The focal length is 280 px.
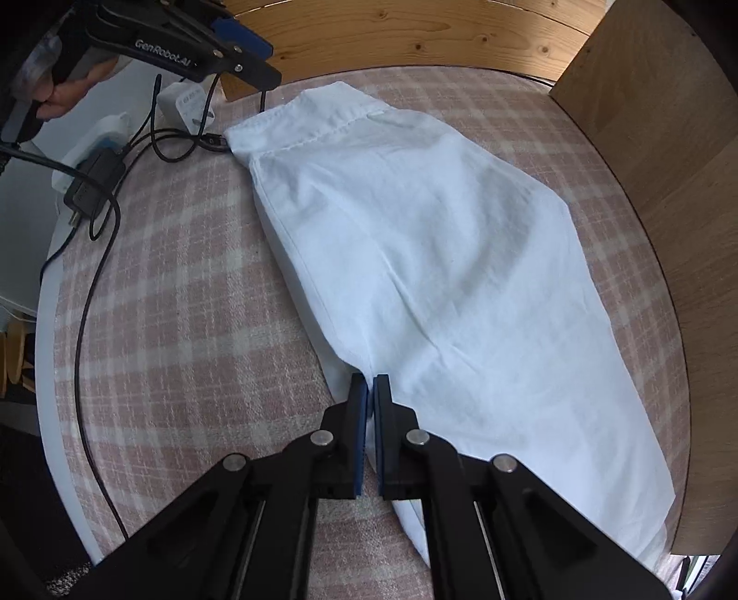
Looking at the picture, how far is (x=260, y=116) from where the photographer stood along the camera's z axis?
0.166 meters

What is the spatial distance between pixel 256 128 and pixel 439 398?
0.685 feet

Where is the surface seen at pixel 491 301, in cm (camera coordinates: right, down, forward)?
(5.6, -0.3, 12.5)

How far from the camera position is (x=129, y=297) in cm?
13.9

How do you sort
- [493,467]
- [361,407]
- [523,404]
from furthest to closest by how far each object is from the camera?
[523,404]
[361,407]
[493,467]

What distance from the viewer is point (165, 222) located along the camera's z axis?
0.499ft

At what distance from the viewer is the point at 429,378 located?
12.0cm

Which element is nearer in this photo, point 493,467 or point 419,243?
point 493,467

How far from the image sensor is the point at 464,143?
0.154 meters

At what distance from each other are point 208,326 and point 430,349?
4.43 inches

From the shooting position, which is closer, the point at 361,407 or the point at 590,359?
the point at 361,407

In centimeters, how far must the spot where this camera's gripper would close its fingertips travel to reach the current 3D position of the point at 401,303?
4.0

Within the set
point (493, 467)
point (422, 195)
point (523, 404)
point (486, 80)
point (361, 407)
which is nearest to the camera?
point (493, 467)

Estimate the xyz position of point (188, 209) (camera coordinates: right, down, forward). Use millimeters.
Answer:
(-122, -65, 153)

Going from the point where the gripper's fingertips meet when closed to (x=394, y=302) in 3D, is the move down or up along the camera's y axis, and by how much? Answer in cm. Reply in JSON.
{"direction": "up", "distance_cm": 3.9}

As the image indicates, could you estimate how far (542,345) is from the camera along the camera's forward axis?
124 mm

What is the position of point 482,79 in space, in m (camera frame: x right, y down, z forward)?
(0.107, -0.217, 0.190)

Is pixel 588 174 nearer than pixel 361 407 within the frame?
No

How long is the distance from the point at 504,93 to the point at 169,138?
31.0 centimetres

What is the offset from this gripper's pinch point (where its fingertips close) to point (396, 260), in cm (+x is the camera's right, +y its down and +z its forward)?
(1.1, -5.9, 0.6)

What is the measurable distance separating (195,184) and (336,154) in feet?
0.341

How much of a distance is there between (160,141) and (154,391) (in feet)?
0.734

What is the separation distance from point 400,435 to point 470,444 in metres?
0.055

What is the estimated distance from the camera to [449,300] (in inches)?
5.03

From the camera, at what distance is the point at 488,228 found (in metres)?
0.137

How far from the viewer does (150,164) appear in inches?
6.74

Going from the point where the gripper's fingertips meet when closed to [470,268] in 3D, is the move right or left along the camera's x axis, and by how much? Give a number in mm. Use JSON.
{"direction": "right", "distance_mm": 47}
